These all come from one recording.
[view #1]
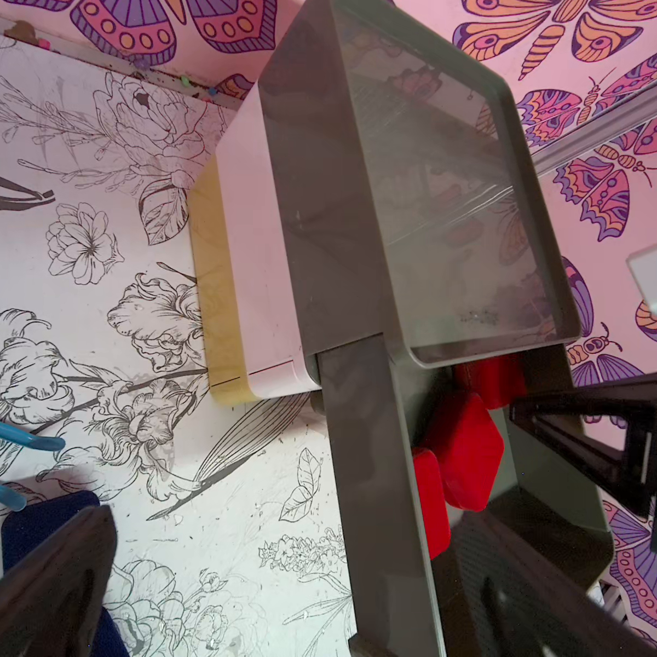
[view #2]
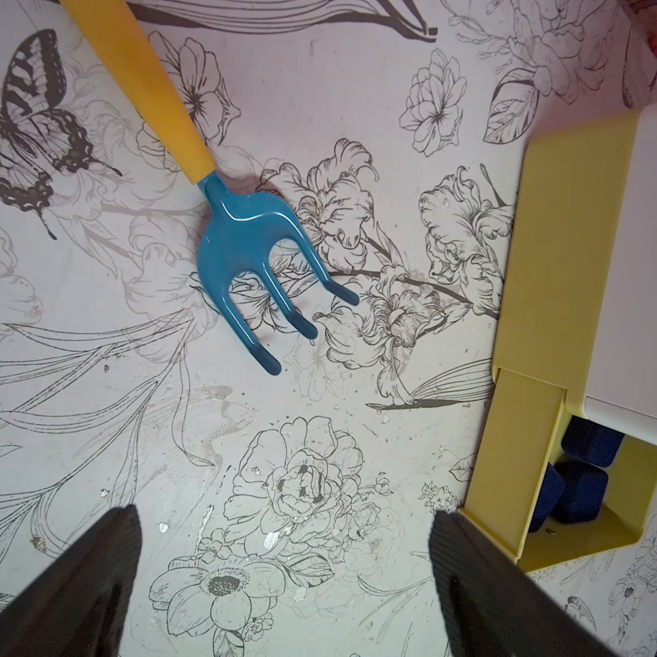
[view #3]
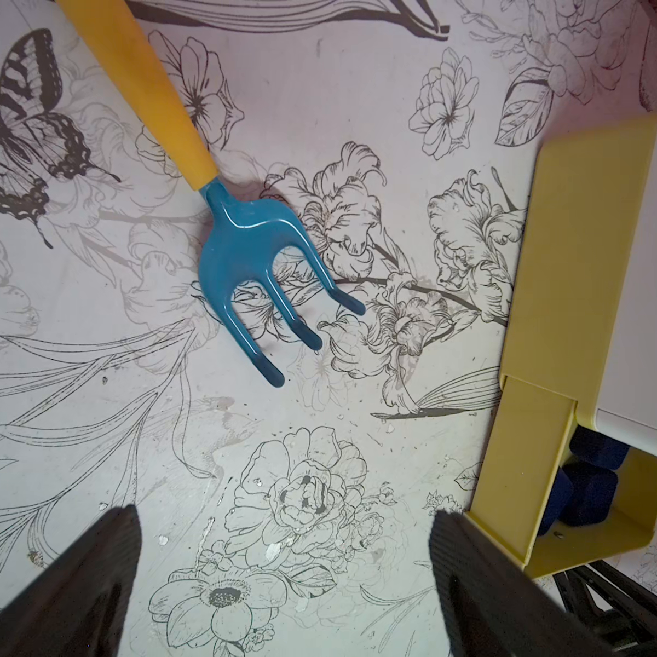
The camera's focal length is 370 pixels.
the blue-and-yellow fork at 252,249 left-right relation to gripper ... Left
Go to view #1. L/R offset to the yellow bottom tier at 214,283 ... Left by 2.5 inches
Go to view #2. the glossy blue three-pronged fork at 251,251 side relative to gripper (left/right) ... Left
